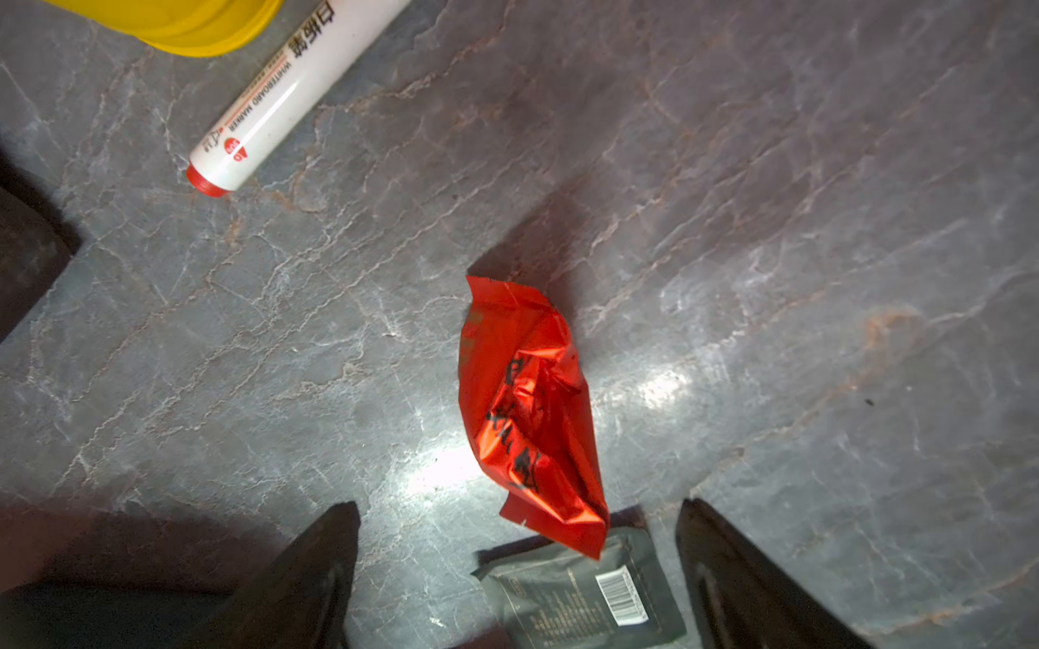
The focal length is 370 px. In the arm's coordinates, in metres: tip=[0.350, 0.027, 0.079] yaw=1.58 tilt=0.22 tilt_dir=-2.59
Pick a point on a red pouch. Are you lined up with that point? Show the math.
Red pouch: at (527, 405)
Where the gripper would land: (524, 459)
Offset right in the image ≈ 0.000 m
Offset up in the image ≈ 0.015 m
Image right, in the arm's axes = (cos(yaw), sin(yaw)) = (cos(1.58), sin(1.58)) = (-0.009, 1.000)
Image up, in the arm's axes = (-sin(yaw), cos(yaw)) = (-1.000, -0.009)
Move = offset right × image right + offset up × image up = 0.000 × (-0.009, 1.000) + 0.015 × (-1.000, -0.009) = (-0.015, 0.000) m
New position = tip + move = (0.350, 0.027) + (-0.015, 0.000) = (0.335, 0.027) m
Length of the move = √((-0.015)² + 0.000²) = 0.015 m
Lined up (within 0.02 m)? 0.015 < 0.02, so yes
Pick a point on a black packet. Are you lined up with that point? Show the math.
Black packet: at (584, 596)
Where the gripper would land: (524, 459)
Offset right in the image ≈ 0.028 m
Offset up in the image ≈ -0.102 m
Image right, in the arm's axes = (cos(yaw), sin(yaw)) = (cos(1.58), sin(1.58)) = (-0.009, 1.000)
Image up, in the arm's axes = (-sin(yaw), cos(yaw)) = (-1.000, -0.009)
Move = offset right × image right + offset up × image up = 0.028 × (-0.009, 1.000) + (-0.102) × (-1.000, -0.009) = (0.102, 0.029) m
New position = tip + move = (0.350, 0.027) + (0.102, 0.029) = (0.452, 0.056) m
Length of the move = √(0.102² + 0.029²) = 0.106 m
Lined up (within 0.02 m)? 0.106 ≥ 0.02, so no
